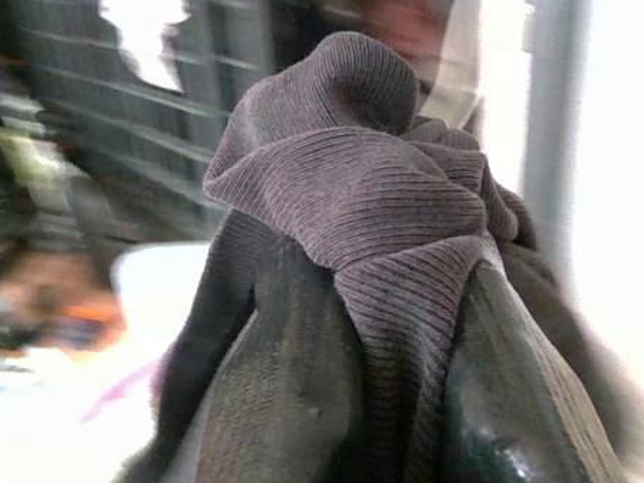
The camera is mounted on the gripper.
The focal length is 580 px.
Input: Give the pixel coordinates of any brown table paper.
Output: I don't see the brown table paper anywhere in the frame.
